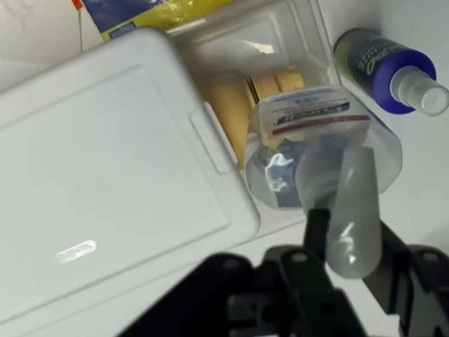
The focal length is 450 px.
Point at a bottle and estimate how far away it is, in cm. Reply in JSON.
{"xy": [393, 71], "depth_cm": 34.8}
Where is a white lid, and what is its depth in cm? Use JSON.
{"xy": [65, 193], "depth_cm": 37.6}
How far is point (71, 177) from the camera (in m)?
0.37
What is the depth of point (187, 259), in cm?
41.3
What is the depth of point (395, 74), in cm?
34.6
